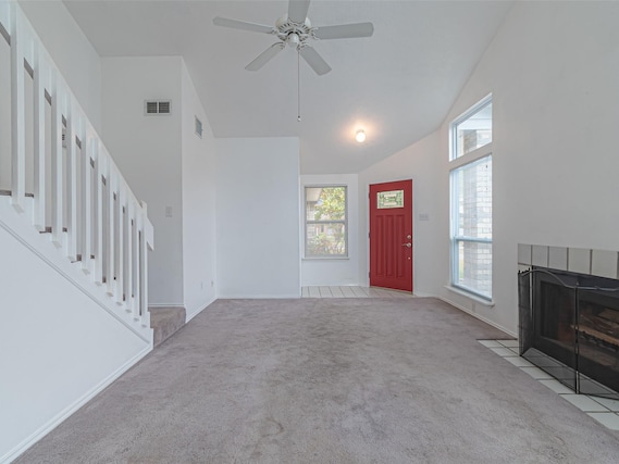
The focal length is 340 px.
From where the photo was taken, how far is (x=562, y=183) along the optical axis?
2621 mm

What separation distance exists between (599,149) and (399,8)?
225cm

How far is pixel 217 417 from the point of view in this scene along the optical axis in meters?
1.92

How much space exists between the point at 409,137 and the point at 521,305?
3252mm

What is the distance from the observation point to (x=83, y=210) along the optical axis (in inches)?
89.7

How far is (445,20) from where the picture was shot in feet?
11.2

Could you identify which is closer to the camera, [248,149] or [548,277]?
[548,277]

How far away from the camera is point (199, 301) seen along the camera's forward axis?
440 centimetres

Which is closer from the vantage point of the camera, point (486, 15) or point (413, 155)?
point (486, 15)

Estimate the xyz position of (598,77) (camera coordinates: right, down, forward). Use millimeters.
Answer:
(1975, -1054, 2260)

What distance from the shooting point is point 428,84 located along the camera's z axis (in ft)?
13.9

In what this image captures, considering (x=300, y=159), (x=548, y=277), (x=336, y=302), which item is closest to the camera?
(x=548, y=277)

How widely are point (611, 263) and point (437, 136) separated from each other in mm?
3338

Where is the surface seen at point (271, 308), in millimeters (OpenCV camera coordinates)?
(-520, 1044, 4602)

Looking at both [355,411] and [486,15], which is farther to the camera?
[486,15]

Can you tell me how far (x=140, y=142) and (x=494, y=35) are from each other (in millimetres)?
4039

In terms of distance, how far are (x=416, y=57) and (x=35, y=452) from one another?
15.0 ft

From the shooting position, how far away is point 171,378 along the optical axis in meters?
2.43

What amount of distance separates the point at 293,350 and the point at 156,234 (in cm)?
207

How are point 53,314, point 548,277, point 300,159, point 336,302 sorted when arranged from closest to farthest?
1. point 53,314
2. point 548,277
3. point 336,302
4. point 300,159

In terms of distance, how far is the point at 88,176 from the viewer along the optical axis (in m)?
2.22

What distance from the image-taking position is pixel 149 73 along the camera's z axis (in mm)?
3809

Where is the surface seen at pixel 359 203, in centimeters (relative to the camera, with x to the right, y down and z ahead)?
(97, -55, 650)
